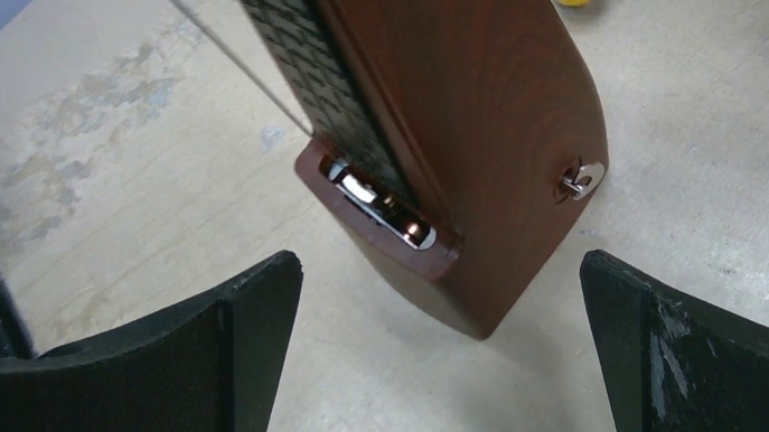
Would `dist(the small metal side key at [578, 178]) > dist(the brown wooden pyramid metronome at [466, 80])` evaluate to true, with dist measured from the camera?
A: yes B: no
A: yes
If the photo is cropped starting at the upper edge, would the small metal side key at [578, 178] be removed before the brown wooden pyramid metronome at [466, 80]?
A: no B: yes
A: no
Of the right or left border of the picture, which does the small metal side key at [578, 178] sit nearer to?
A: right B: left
A: right
